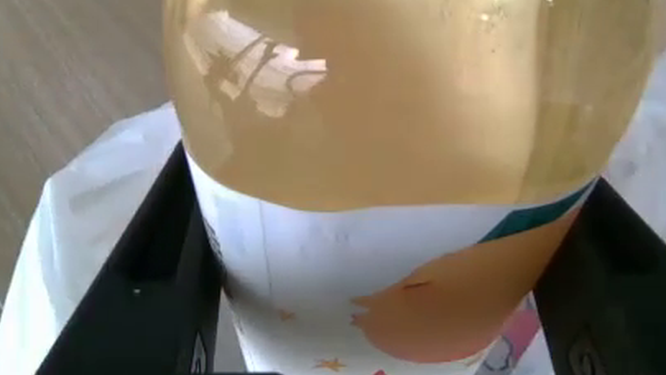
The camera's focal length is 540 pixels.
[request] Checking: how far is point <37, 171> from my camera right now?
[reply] Around 31.7 cm.
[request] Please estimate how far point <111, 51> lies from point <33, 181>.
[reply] Around 11.2 cm.
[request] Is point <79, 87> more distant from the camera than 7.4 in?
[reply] yep
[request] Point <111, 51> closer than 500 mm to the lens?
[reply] yep
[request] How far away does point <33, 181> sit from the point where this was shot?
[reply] Roughly 31.3 cm from the viewpoint.
